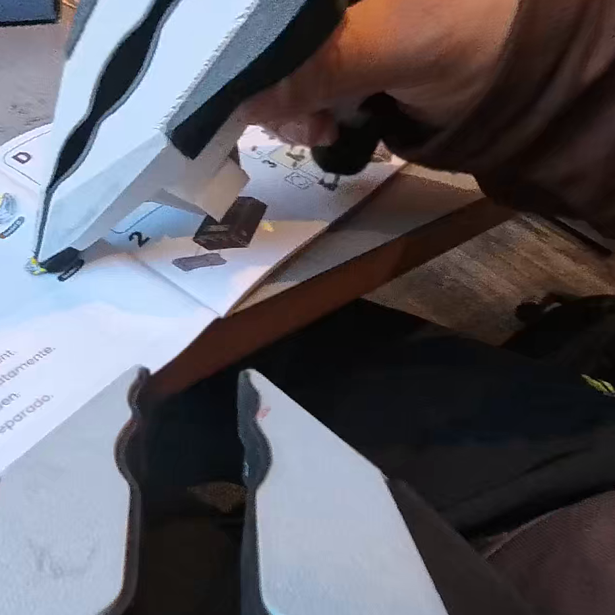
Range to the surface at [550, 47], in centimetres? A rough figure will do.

about 23 centimetres

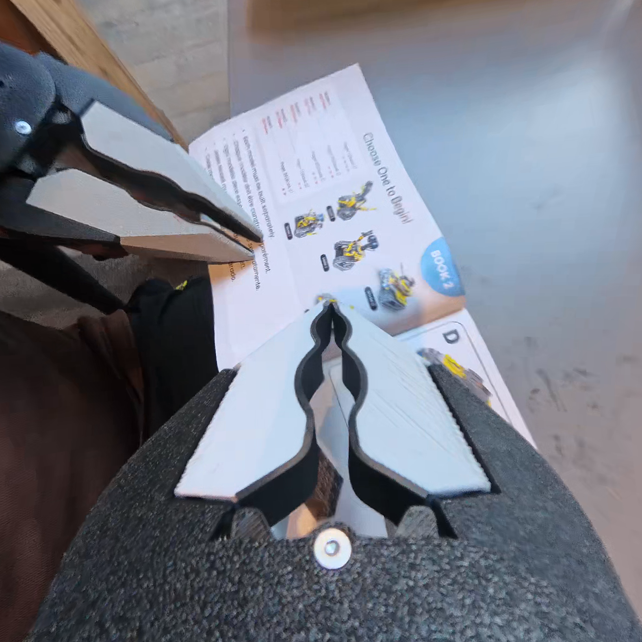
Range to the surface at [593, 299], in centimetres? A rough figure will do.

about 15 centimetres

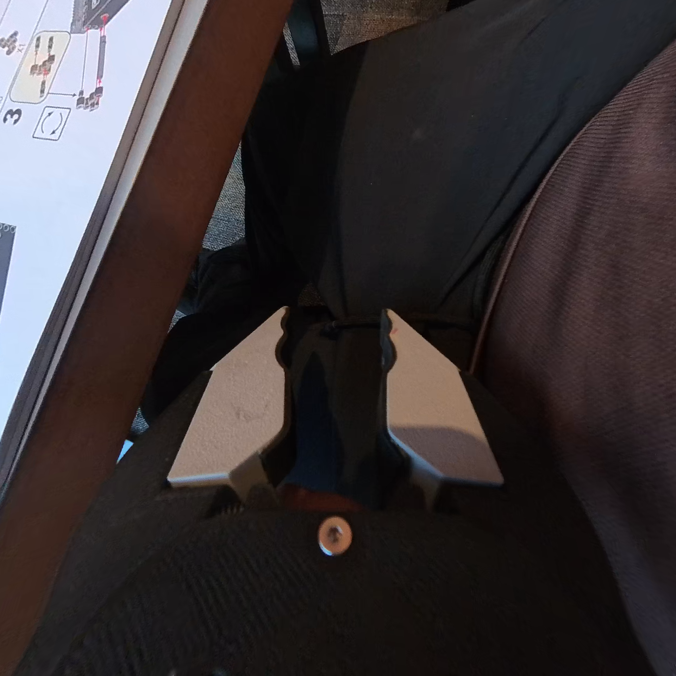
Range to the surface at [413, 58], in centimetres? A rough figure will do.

about 18 centimetres

